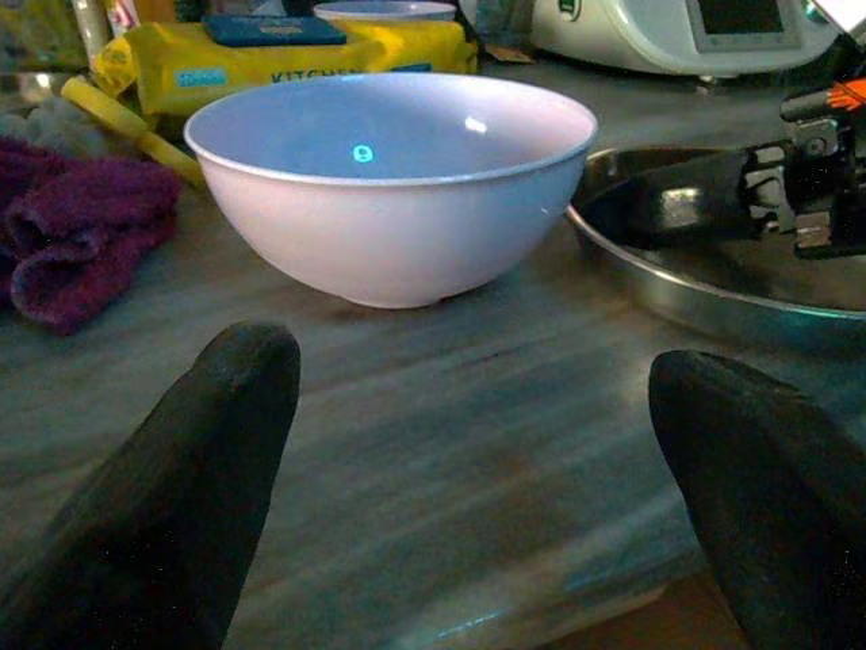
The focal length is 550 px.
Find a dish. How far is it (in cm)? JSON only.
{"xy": [704, 290], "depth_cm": 17.1}
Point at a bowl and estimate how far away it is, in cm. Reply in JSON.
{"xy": [387, 184], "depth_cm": 13.1}
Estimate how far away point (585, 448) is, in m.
0.14
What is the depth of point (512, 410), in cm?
15.5
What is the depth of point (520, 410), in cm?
15.5
